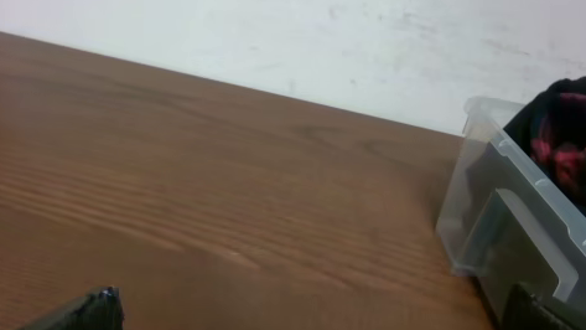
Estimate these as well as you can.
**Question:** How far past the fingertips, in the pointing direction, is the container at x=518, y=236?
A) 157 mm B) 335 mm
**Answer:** A

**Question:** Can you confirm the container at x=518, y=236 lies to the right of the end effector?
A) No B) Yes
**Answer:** B

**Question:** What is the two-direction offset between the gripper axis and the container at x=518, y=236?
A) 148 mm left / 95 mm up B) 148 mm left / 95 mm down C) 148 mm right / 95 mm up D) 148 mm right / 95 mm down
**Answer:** D

